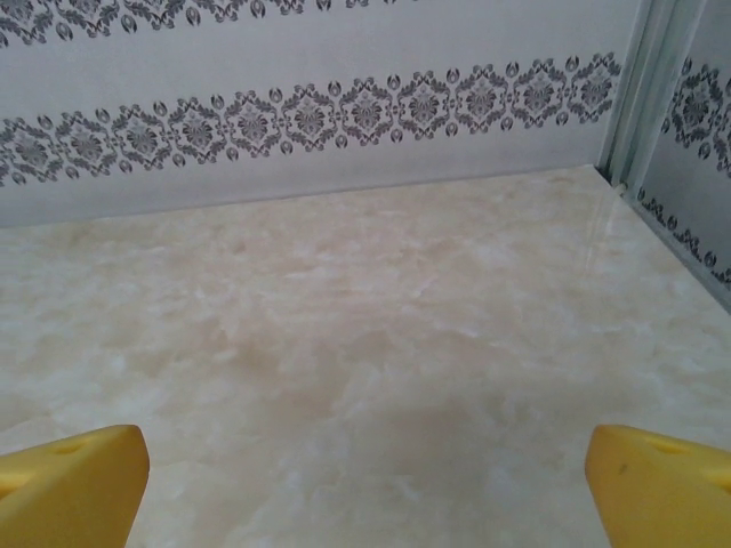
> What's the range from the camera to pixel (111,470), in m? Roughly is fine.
about 0.08m
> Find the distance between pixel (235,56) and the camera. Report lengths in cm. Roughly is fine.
about 43cm
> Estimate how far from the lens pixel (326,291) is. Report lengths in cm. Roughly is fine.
about 37cm
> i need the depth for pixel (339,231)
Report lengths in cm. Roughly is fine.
about 43cm
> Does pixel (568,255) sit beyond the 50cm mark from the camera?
no
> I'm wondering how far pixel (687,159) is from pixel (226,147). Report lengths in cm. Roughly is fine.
about 46cm
